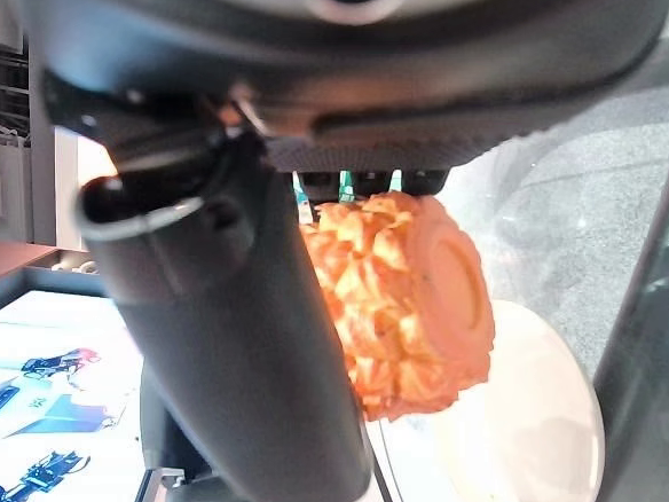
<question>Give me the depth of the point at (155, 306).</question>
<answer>Around 0.061 metres</answer>
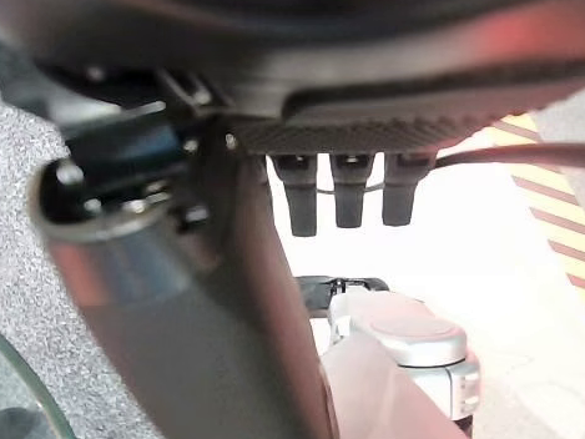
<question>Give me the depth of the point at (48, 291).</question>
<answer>Around 0.551 metres</answer>
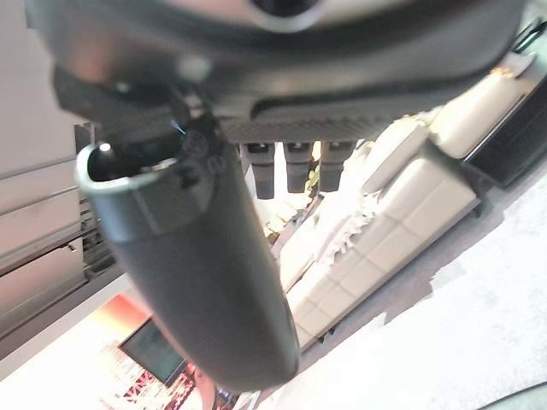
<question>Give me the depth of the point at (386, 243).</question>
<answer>Around 1.058 metres</answer>
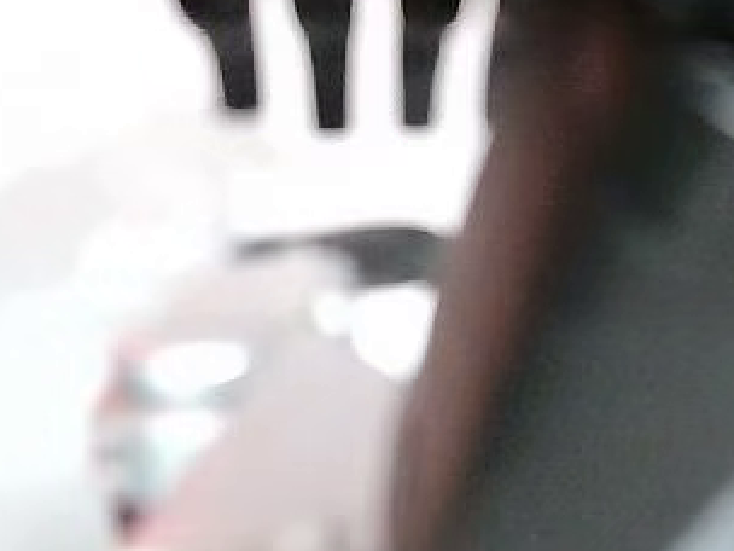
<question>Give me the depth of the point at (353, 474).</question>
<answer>Around 0.137 metres</answer>
